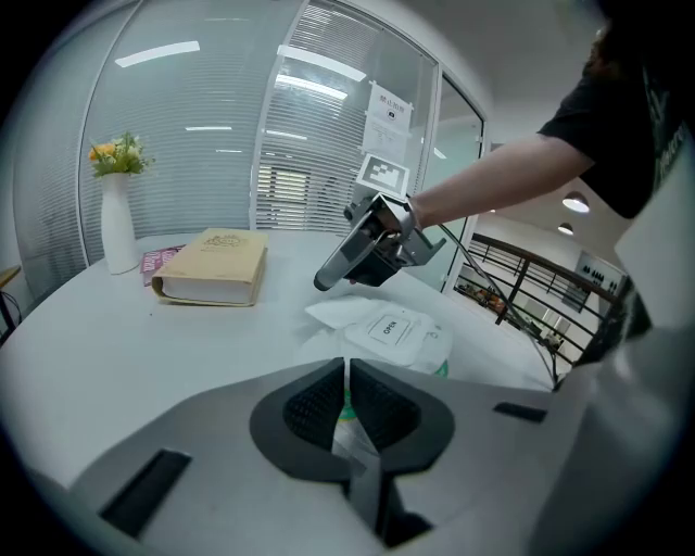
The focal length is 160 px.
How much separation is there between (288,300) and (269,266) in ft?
0.497

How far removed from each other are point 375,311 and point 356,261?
0.204 ft

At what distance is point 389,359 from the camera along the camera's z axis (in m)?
0.115

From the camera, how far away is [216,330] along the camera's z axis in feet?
0.553

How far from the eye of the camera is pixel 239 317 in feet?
0.653

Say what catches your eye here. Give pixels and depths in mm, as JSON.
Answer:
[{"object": "pack", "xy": [391, 331], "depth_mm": 148}]

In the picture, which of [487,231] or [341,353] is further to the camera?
[487,231]

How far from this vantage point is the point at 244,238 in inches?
12.43

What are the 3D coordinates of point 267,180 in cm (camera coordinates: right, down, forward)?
(-38.7, -47.4, 68.1)

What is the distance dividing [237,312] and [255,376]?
0.368 feet

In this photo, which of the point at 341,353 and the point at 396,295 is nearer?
the point at 341,353

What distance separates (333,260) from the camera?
0.193 meters

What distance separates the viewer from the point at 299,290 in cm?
29.4

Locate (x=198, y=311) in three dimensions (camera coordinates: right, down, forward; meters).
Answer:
(-0.217, 0.048, 0.188)

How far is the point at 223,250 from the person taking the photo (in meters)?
0.252

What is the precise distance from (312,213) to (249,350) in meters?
0.830

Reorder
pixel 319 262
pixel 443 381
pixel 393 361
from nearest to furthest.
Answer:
1. pixel 443 381
2. pixel 393 361
3. pixel 319 262

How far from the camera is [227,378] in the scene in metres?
0.121
